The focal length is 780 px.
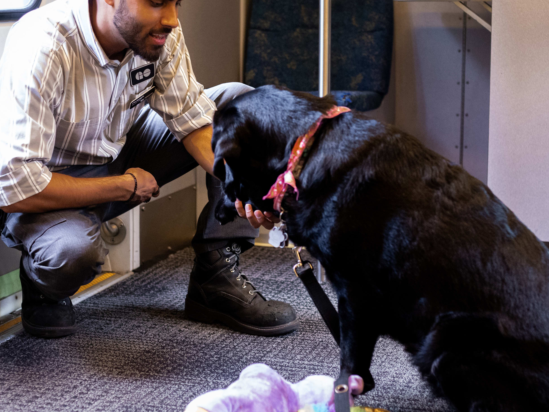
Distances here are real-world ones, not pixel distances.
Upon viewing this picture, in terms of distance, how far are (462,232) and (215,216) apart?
1.00 m

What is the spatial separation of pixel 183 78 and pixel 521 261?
1248 mm

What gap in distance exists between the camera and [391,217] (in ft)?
4.97

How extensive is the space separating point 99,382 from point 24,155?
60 centimetres

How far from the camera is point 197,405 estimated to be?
144 centimetres

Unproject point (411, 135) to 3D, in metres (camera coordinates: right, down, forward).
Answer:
(0.28, -0.15, 1.62)

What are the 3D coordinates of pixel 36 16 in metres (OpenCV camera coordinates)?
(-0.65, -0.52, 2.13)

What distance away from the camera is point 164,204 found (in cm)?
312

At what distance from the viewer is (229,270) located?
92.9 inches

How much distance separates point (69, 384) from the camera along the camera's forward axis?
1937 mm

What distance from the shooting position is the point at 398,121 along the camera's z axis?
3792 mm

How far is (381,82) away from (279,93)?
2019mm

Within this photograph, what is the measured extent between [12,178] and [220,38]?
1744 mm

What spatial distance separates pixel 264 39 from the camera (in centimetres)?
369

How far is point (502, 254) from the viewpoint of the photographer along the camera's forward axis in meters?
1.48

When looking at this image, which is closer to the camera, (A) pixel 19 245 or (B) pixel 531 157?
(A) pixel 19 245

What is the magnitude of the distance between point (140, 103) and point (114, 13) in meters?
0.35

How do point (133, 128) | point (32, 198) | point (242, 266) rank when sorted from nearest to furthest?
point (32, 198) → point (133, 128) → point (242, 266)

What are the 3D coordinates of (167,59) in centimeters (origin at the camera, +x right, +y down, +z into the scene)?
(-32, -44, 232)

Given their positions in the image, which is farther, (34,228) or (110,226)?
(110,226)

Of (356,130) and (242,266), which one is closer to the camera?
(356,130)

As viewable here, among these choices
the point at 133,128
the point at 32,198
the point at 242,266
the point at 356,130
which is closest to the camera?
the point at 356,130

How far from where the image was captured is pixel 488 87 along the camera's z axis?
3649 millimetres
